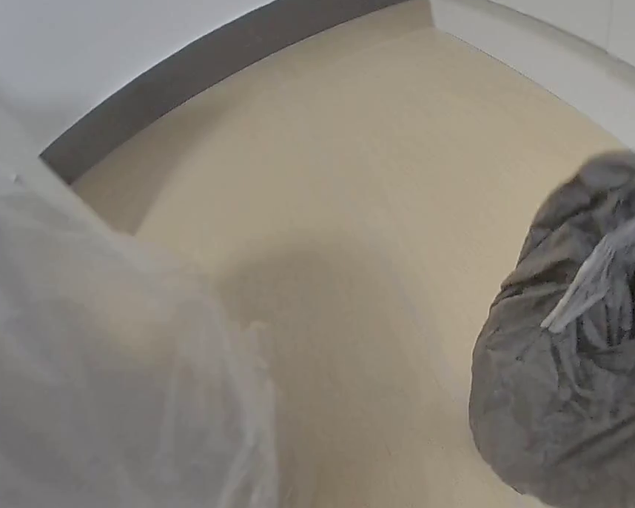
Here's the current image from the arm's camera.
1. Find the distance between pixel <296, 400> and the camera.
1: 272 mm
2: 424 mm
1
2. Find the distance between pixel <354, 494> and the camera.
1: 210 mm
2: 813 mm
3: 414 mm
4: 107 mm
1
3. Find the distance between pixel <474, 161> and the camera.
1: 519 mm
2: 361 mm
2
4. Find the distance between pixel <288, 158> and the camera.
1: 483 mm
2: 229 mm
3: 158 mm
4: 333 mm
1
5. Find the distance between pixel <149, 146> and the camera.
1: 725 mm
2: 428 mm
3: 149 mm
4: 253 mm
1
